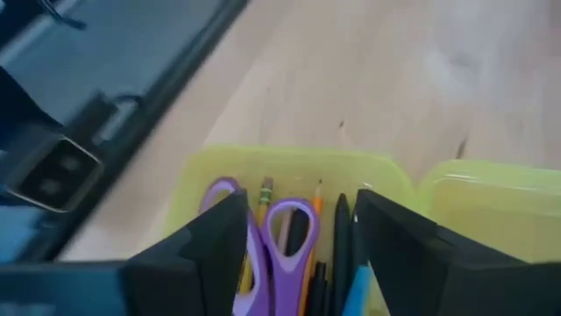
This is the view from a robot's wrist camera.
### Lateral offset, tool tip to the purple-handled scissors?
left: 25 millimetres

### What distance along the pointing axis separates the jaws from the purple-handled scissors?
19 millimetres

